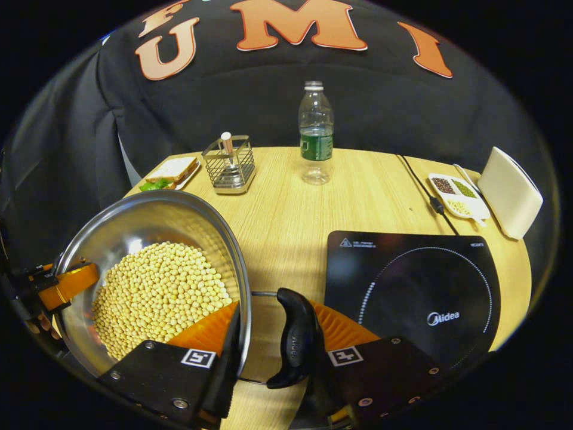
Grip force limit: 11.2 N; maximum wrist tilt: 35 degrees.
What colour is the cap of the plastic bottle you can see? The bottle's cap is white.
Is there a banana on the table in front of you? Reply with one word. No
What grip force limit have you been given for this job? 11.2 N
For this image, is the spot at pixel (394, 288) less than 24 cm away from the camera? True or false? True
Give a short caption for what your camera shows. Gripper and pan of beans at a table
